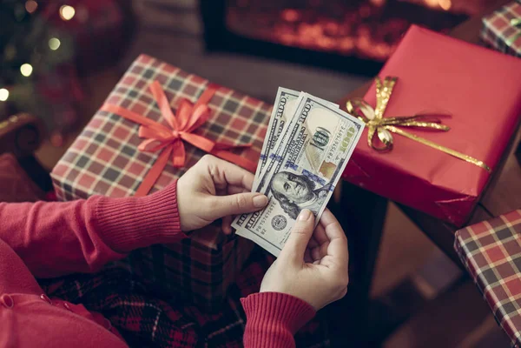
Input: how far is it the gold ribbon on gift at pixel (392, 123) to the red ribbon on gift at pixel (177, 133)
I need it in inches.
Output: Looks like 9.9 inches.
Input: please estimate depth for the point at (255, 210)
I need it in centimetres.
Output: About 83.7 centimetres from the camera.
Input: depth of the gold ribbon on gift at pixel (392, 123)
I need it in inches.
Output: The depth is 34.1 inches.
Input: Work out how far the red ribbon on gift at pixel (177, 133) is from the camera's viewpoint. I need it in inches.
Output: Approximately 36.5 inches.
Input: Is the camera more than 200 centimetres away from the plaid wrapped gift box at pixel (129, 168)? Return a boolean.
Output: False
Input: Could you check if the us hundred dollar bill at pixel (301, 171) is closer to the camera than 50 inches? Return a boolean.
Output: True
